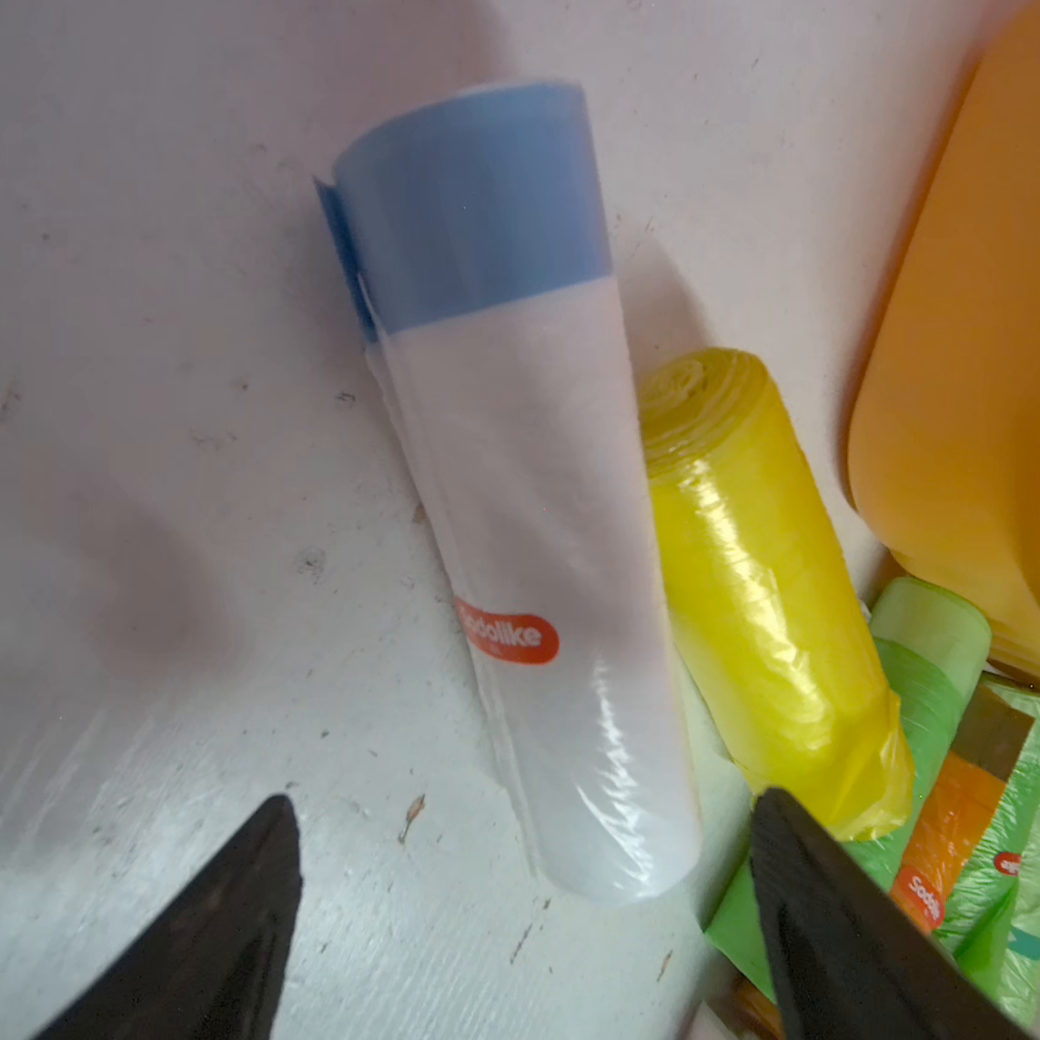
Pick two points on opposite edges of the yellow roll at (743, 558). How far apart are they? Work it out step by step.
Real span: about 13.1 cm
Edge pixels: (668, 363), (851, 838)
Span in pixels = sqrt((851 - 668)^2 + (838 - 363)^2) = 509 px
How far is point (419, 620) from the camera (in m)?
0.14
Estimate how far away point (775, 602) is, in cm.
14.1
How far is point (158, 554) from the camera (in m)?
0.11
